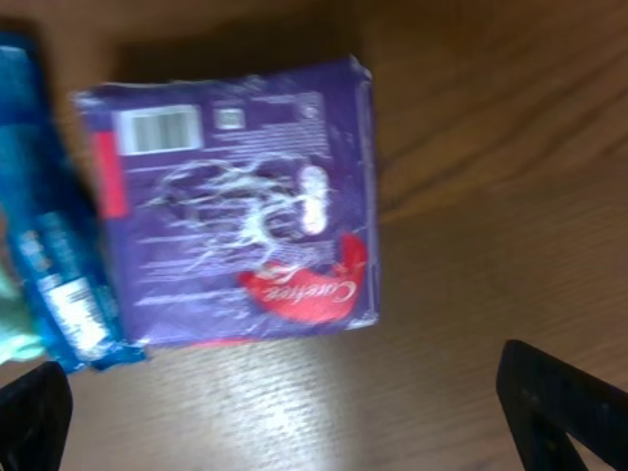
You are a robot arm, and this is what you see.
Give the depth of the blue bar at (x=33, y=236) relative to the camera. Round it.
0.19 m.
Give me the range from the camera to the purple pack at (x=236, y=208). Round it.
0.18 m.
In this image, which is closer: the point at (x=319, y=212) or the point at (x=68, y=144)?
The point at (x=319, y=212).
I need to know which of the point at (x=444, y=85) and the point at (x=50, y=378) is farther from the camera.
The point at (x=444, y=85).
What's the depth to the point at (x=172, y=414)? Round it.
0.26 m.
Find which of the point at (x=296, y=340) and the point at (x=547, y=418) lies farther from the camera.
The point at (x=296, y=340).
